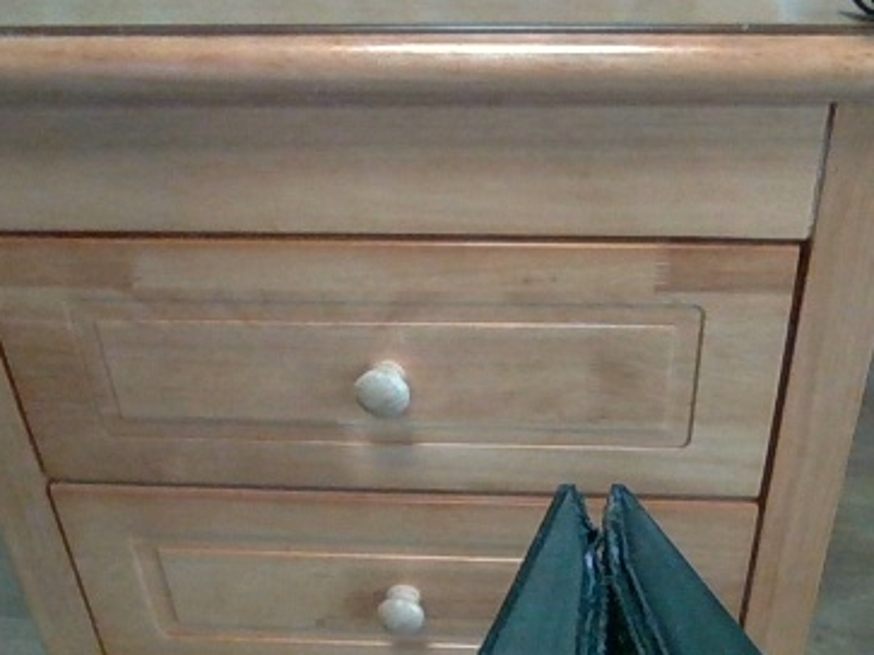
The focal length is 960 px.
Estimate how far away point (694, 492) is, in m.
0.48
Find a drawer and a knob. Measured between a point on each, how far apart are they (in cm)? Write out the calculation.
Drawer: pixel (169, 360), depth ~ 45.5 cm
Knob: pixel (384, 391), depth ~ 43.8 cm
Gap across the image ~ 10.5 cm
Depth gap = 45.5 - 43.8 = 1.7 cm
Straight-line distance = sqrt(gap across the image**2 + depth gap**2) = sqrt(10.5**2 + 1.7**2) = 10.6 cm
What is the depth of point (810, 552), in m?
0.50
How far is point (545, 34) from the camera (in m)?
0.36
